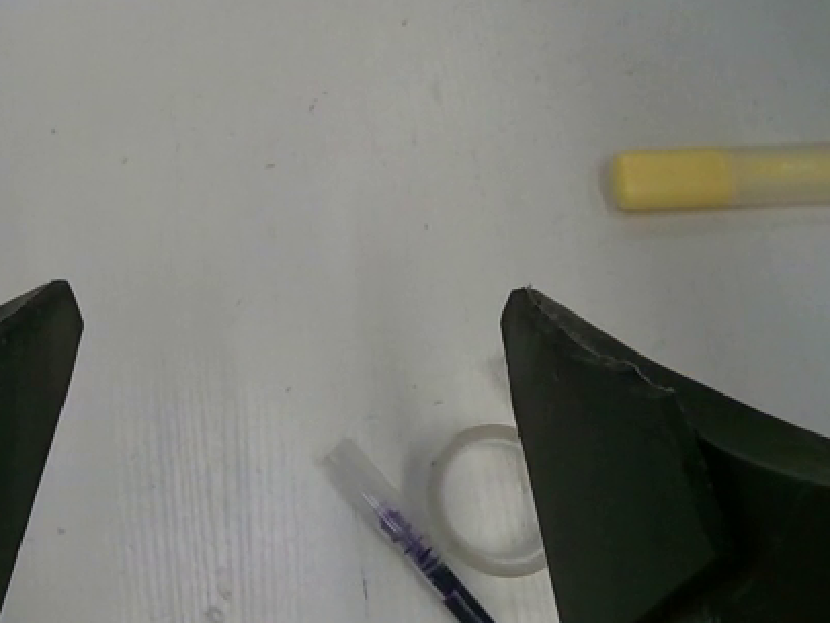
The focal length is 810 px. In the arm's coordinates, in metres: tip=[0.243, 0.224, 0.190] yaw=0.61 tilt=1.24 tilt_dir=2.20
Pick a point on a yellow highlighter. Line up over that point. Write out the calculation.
Yellow highlighter: at (716, 177)
Going straight down, the gripper lands at: (342, 416)
Offset right in the image ≈ 0.146 m
Offset up in the image ≈ 0.086 m
Image right, in the arm's axes = (cos(yaw), sin(yaw)) = (cos(0.61), sin(0.61)) = (0.820, 0.573)
Image up, in the arm's axes = (-sin(yaw), cos(yaw)) = (-0.573, 0.820)
Move = offset right × image right + offset up × image up = 0.146 × (0.820, 0.573) + 0.086 × (-0.573, 0.820) = (0.070, 0.154) m
Goal = tip + move = (0.243, 0.224) + (0.070, 0.154) = (0.313, 0.378) m
Length of the move = √(0.070² + 0.154²) = 0.169 m
Lined up before the move (within 0.02 m)? 0.169 ≥ 0.02, so no
